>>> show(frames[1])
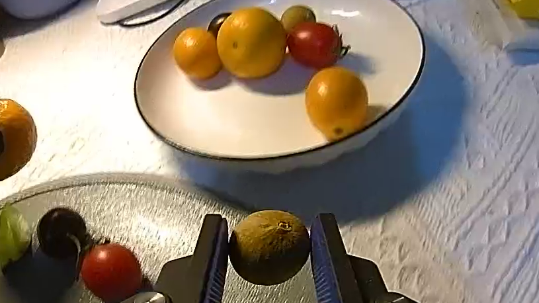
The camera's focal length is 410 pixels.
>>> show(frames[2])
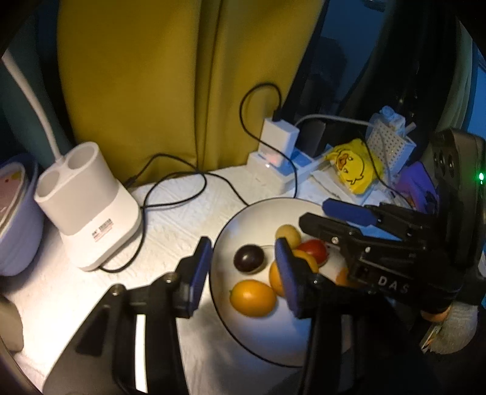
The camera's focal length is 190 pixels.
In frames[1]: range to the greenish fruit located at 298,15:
26.6 cm
